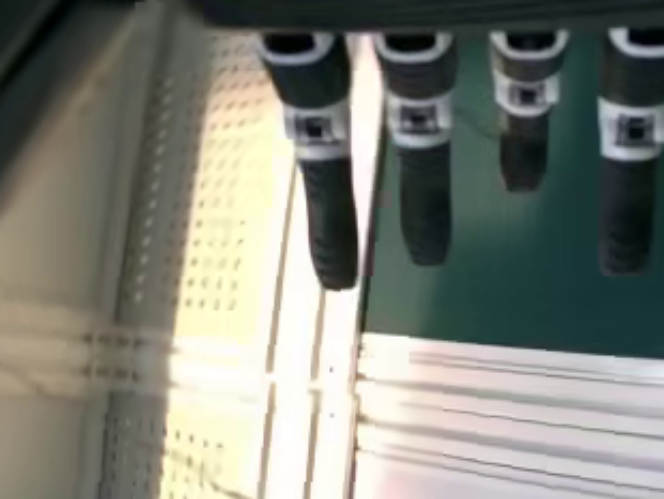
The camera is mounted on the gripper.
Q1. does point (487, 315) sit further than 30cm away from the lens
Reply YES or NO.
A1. YES

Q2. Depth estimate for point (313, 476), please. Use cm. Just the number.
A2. 77.6

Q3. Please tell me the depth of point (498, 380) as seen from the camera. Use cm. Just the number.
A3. 69.3

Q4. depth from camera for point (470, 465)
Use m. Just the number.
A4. 0.697

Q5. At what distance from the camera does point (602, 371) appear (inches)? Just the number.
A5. 25.0

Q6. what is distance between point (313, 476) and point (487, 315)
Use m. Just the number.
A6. 0.236

